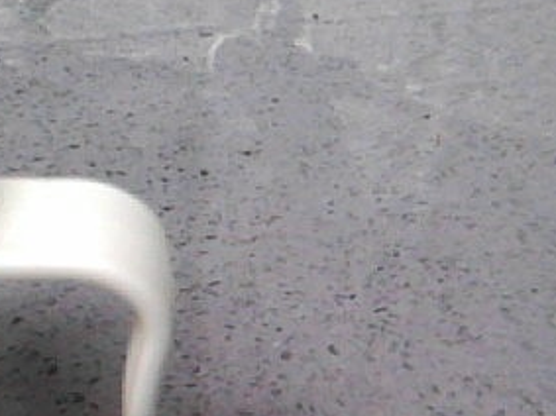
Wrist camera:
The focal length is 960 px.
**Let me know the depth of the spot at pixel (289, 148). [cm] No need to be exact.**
30 cm.

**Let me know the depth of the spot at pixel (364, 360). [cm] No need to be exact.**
23 cm.

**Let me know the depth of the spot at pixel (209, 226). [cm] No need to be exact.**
27 cm.

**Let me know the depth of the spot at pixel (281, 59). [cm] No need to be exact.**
35 cm.

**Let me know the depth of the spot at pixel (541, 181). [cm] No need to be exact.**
30 cm.

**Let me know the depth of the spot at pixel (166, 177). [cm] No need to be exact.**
28 cm.

